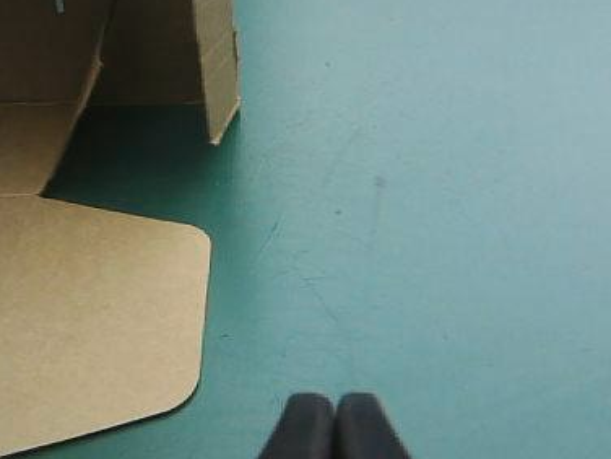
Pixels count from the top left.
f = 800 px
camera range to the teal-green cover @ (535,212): 441 mm.
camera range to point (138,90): 518 mm.
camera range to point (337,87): 543 mm.
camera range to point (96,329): 370 mm.
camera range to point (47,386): 346 mm.
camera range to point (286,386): 347 mm.
